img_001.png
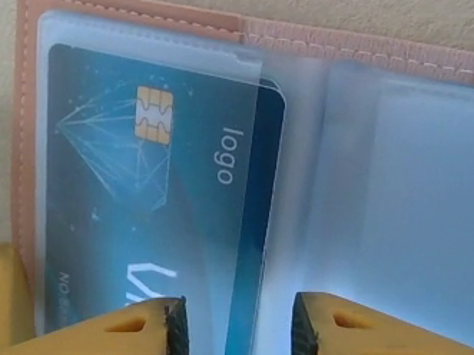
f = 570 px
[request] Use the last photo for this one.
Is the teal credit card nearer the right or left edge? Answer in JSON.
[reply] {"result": "left"}
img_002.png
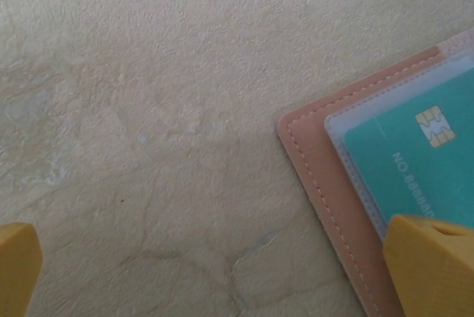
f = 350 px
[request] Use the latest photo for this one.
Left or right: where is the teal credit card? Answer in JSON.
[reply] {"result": "right"}
